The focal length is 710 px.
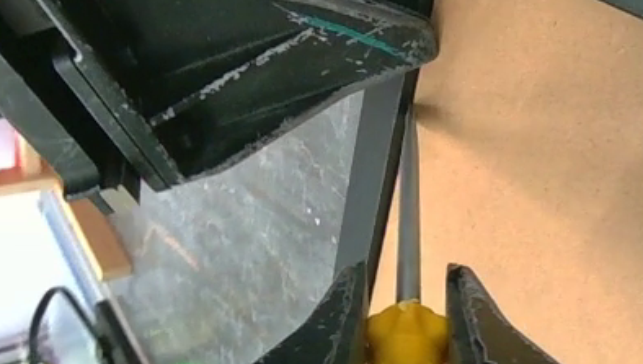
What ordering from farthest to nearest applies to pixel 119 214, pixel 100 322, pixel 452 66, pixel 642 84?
pixel 100 322, pixel 119 214, pixel 452 66, pixel 642 84

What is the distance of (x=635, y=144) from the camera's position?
0.16 meters

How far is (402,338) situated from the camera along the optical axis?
0.12 meters

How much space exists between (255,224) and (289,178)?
0.172ft

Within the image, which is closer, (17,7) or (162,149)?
(17,7)

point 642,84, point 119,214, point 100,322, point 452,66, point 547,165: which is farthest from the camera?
point 100,322

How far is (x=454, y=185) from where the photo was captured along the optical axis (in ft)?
0.69

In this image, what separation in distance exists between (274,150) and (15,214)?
1.939 ft

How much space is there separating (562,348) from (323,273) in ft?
0.50

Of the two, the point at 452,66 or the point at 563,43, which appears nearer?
the point at 563,43

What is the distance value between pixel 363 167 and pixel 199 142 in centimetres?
6.7

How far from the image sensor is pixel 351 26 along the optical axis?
0.618ft

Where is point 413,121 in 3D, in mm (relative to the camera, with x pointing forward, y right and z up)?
(218, 29, 19)

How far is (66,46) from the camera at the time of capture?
0.560ft

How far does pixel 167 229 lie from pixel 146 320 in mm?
123

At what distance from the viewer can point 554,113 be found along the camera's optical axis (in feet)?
0.57

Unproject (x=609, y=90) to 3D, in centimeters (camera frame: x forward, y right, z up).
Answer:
(16.1, 6.9, 2.2)

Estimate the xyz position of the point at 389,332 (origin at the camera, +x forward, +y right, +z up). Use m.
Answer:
(0.119, 0.012, -0.026)

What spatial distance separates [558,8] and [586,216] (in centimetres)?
5.2

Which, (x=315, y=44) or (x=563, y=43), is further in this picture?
(x=315, y=44)

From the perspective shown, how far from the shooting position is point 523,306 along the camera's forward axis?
0.640 feet

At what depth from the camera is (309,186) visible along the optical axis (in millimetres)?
320

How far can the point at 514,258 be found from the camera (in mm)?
195
